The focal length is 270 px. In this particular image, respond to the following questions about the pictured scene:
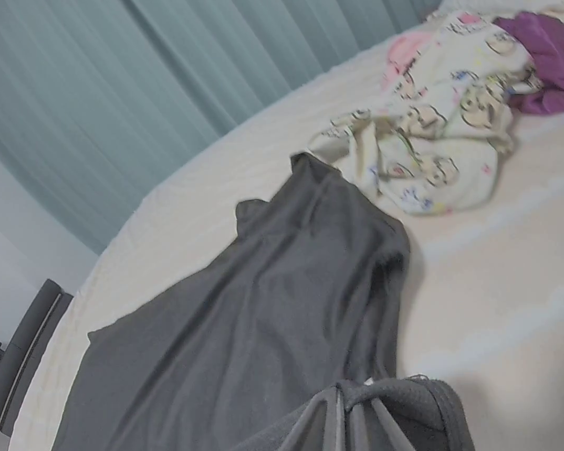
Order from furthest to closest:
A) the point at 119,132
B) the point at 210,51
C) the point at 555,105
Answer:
the point at 119,132
the point at 210,51
the point at 555,105

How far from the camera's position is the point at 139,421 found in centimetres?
22.7

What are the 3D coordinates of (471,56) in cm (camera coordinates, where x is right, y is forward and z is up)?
(17.7, 20.4, 17.3)

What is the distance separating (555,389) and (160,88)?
182.8 cm

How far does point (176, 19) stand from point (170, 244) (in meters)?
1.33

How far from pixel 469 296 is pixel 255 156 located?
1.868ft

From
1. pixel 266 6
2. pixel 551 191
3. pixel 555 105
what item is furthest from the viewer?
pixel 266 6

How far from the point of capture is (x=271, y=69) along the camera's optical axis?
1.35 metres

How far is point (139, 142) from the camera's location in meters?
1.67

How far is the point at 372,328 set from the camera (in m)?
0.15

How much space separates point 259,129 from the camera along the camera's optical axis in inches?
33.67

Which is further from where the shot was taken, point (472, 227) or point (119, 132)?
point (119, 132)

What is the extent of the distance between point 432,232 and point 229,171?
0.57 meters

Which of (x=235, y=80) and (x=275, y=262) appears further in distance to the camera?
(x=235, y=80)

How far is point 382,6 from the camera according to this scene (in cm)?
109.9

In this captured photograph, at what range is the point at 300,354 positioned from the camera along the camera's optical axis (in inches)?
6.99

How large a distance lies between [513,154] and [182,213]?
2.195ft

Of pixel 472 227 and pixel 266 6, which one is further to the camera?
pixel 266 6

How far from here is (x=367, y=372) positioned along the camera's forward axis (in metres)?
0.14

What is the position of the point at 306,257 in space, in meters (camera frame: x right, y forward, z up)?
(0.022, 0.244, -0.029)

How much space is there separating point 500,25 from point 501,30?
36 mm

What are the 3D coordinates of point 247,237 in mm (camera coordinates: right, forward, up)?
(-39, 311, -13)

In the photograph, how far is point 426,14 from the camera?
1105 mm
